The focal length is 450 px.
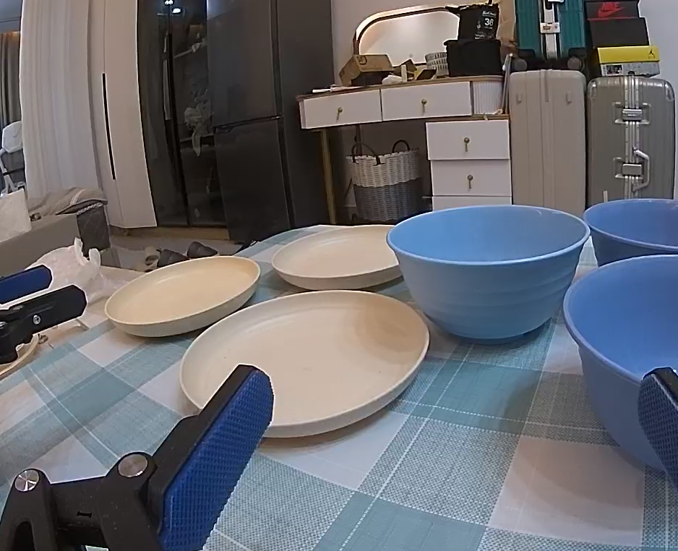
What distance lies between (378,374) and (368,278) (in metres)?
0.176

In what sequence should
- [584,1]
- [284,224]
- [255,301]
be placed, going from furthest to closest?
[284,224] > [584,1] > [255,301]

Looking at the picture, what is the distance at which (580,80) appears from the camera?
4.946 ft

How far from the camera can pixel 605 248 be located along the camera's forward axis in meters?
0.335

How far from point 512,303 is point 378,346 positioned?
0.411 ft

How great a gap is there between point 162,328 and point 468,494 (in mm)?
342

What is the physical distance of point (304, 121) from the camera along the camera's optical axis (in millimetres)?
2250

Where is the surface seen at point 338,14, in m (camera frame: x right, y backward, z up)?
(-0.086, -2.453, 1.614)

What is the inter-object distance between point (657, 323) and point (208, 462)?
30.5 centimetres

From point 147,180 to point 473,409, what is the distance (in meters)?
3.359

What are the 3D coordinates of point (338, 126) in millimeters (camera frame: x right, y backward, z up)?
(-25, -2337, 807)

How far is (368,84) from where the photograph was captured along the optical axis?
209.0 centimetres

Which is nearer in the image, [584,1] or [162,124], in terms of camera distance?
[584,1]

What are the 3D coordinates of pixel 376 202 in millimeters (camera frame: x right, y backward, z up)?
(183, -2205, 367)

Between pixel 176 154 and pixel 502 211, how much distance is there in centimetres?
297.0

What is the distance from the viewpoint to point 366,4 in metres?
2.350

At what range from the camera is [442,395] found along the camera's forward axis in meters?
0.323

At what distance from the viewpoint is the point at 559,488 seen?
21.4cm

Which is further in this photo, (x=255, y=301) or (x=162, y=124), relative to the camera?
(x=162, y=124)

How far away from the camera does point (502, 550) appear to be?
0.186 metres

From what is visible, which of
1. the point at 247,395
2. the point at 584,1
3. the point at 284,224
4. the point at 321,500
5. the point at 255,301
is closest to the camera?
the point at 247,395

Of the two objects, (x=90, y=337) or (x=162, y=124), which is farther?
(x=162, y=124)

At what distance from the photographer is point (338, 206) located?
2560mm
